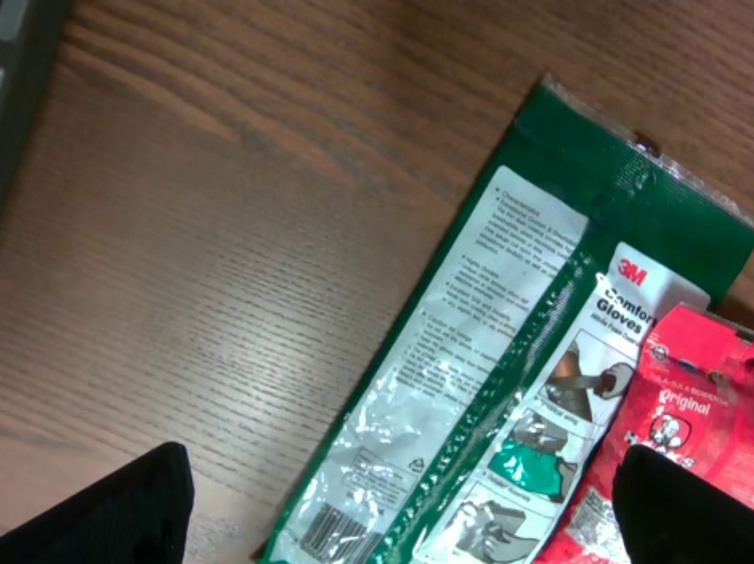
If the packet at (x=594, y=239) rolls and bumps the barcode at (x=337, y=542), does the barcode at (x=337, y=542) get pushed left or right as the camera sees it?
left
In the picture, is moving to the packet at (x=594, y=239) from the centre a move towards or away from the right edge?
towards
